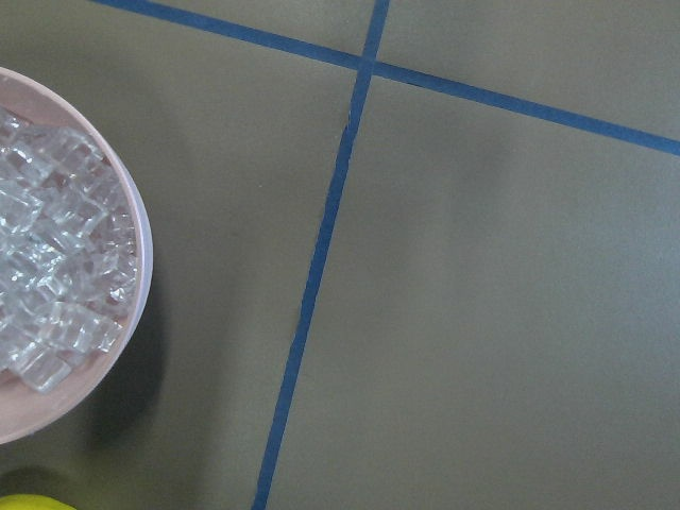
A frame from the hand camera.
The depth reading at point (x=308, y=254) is 14.0 inches.
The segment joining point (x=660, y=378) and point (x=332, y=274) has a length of 10.4 inches.
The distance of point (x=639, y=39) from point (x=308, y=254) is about 11.4 inches.
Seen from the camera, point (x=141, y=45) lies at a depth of 13.5 inches.
